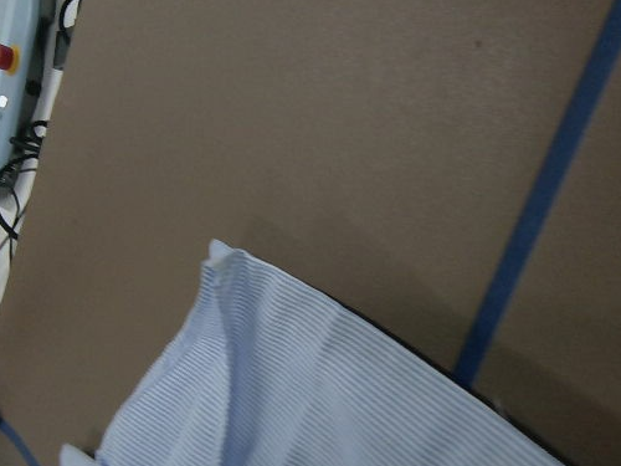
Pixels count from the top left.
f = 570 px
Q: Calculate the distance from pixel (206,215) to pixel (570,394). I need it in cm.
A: 22.1
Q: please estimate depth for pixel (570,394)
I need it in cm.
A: 20.5
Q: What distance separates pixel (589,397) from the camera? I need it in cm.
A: 20.1
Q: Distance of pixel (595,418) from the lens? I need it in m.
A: 0.199
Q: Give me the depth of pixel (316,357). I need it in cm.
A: 26.6
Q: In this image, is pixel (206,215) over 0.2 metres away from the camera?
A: yep
